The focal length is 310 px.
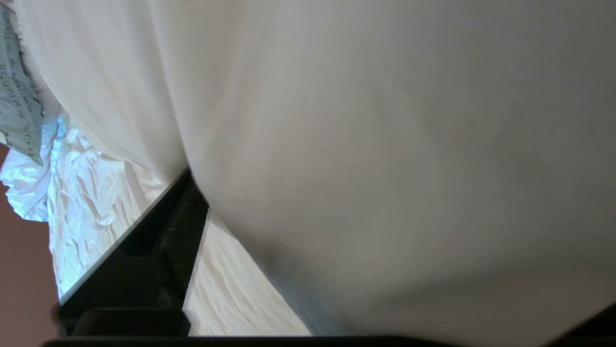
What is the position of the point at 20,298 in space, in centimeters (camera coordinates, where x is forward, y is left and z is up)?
(189.1, 177.8, -76.7)

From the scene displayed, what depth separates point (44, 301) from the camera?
1.941 m

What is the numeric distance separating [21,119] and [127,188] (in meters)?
0.758

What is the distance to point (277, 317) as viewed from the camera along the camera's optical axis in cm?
36.8

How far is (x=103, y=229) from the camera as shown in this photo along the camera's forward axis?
84.0cm

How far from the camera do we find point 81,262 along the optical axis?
42.26 inches

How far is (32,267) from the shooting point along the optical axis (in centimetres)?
200.7

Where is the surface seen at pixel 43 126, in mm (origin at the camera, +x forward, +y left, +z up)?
(1156, 1005, 182)

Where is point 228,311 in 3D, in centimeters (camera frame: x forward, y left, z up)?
(42.8, 11.1, -19.0)

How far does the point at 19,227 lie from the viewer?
6.837 feet

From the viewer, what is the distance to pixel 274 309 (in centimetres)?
36.7

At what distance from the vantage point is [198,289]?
1.550 ft

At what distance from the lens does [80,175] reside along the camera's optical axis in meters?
1.004
